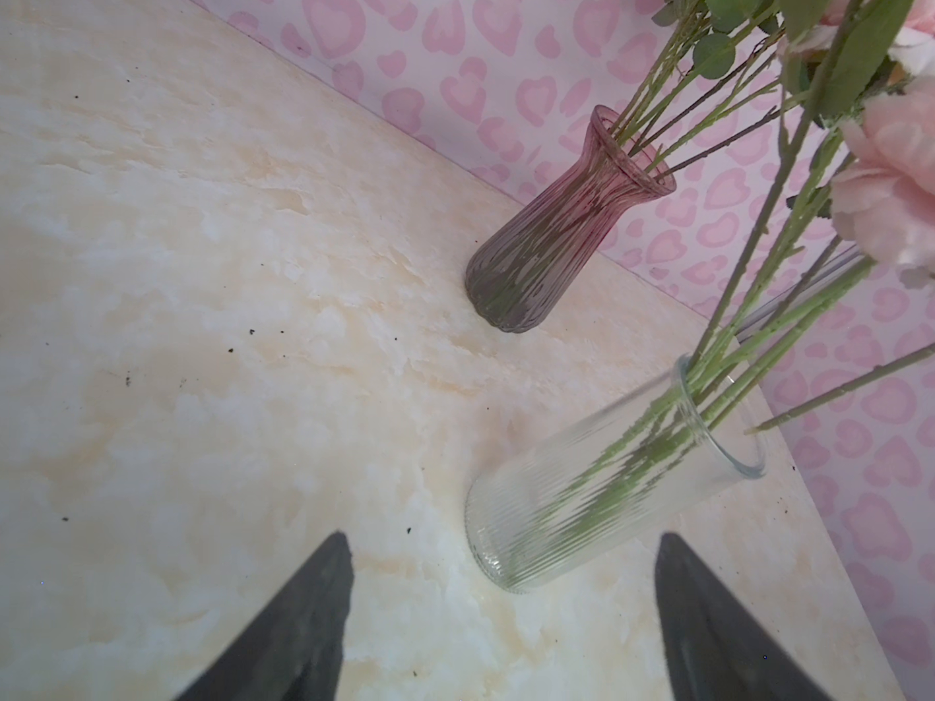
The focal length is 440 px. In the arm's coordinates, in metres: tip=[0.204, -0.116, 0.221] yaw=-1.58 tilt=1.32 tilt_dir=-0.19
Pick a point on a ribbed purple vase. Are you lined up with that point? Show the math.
Ribbed purple vase: pixel (526, 263)
Where the gripper would land if lowered vertically: (238, 693)
Gap right in the picture ≈ 0.128 m
Gap up in the picture ≈ 0.307 m
Picture right, in the arm's axes = (cos(yaw), sin(yaw)) = (cos(-1.58), sin(-1.58)) = (-0.009, -1.000)
Picture up, in the arm's axes = (-sin(yaw), cos(yaw)) = (1.000, -0.009)
Move = gap right · picture right + gap up · picture up = 0.128 · (-0.009, -1.000) + 0.307 · (1.000, -0.009) = (0.306, -0.131) m
Goal = tip + move = (0.204, -0.116) + (0.306, -0.131) = (0.510, -0.247) m
Distance to move = √(0.306² + (-0.131)²) = 0.333 m
Lined up (within 0.02 m)? 0.333 ≥ 0.02, so no
